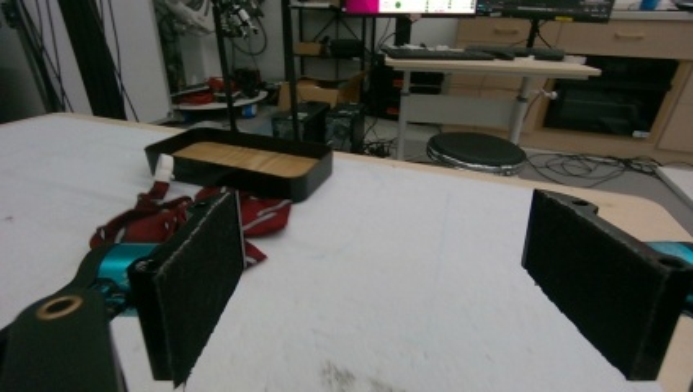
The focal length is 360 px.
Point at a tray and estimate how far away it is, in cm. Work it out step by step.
Pixel: (259, 152)
Opposite edges: (146, 149), (328, 176)
Span in the image = √((328 - 146)² + (176 - 149)²) = 184 px
Actual span ≈ 21.1 cm
Distance from the camera = focal length · actual span / span in the image = 360 · 21.1 / 184 = 41.3 cm
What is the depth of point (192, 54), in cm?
282.3
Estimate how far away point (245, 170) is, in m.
0.348
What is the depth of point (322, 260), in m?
0.273
